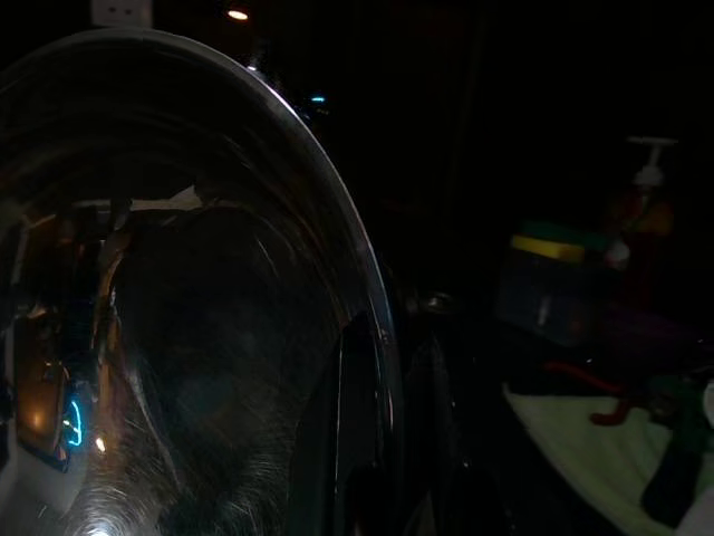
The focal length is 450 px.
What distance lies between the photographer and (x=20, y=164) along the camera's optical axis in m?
0.14

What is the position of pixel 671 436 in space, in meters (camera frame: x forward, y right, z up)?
(0.362, 0.253, -0.141)

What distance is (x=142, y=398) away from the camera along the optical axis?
13.9 centimetres

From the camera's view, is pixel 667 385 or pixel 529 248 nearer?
pixel 667 385

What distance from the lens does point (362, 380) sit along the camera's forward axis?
0.259 ft

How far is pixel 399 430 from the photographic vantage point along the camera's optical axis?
0.08 metres

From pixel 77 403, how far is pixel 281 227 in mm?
93

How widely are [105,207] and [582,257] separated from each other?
584 mm

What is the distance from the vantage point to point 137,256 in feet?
0.47

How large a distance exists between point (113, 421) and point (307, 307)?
0.08 metres

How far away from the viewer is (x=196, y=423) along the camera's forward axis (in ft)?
0.43

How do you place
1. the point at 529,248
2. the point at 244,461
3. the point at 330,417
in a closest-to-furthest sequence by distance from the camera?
the point at 330,417 → the point at 244,461 → the point at 529,248

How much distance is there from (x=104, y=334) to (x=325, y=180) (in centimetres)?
10.7

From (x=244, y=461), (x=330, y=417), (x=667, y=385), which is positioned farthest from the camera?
(x=667, y=385)

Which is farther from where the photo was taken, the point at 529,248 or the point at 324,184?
the point at 529,248

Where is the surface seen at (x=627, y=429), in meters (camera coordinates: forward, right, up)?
(0.367, 0.221, -0.137)

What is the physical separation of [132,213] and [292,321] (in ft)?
0.21

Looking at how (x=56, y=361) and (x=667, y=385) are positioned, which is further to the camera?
(x=667, y=385)

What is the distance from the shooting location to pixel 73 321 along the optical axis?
0.15 m

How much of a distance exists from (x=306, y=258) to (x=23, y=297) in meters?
0.10

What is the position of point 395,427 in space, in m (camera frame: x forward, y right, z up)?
(0.077, 0.007, -0.028)

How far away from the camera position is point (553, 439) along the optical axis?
1.135ft

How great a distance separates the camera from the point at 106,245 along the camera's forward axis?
0.477 feet
